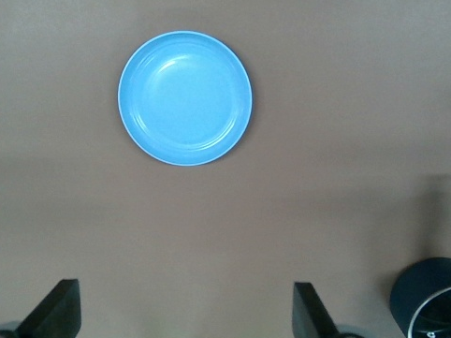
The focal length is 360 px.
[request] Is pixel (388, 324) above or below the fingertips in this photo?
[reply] In the photo, pixel (388, 324) is below the fingertips.
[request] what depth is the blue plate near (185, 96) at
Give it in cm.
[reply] It's 55.0 centimeters away.
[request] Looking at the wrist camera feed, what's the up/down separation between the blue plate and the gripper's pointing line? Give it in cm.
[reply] That's 10.8 centimeters up, gripper frame.
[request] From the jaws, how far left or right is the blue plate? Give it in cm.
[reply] Probably 2.8 centimeters to the left.
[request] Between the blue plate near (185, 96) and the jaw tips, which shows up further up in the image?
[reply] In the image, the blue plate near (185, 96) appears further up.
